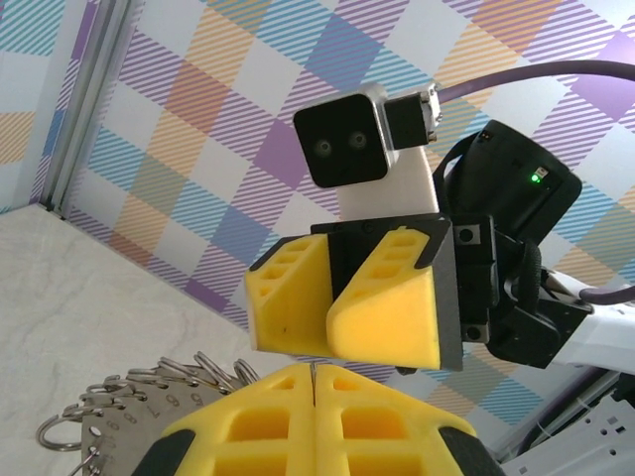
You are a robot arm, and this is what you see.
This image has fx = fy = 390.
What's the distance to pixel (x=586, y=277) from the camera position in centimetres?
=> ~65.5cm
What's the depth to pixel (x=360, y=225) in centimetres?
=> ~19.1cm
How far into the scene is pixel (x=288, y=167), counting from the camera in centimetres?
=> ~66.4cm
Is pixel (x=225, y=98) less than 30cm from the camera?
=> Nope
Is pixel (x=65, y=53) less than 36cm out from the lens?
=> Nope
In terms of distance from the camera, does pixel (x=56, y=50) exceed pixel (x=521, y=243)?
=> Yep
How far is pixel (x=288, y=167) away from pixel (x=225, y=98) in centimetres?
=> ~15.1cm
